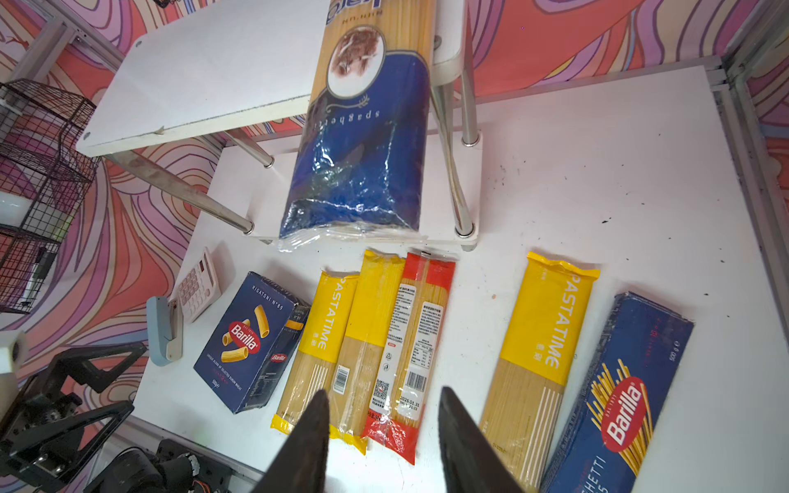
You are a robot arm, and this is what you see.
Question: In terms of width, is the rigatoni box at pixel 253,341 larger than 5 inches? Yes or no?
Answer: Yes.

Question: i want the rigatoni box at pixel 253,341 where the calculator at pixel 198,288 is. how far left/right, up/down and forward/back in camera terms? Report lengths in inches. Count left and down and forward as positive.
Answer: +8.1, -2.6, +6.5

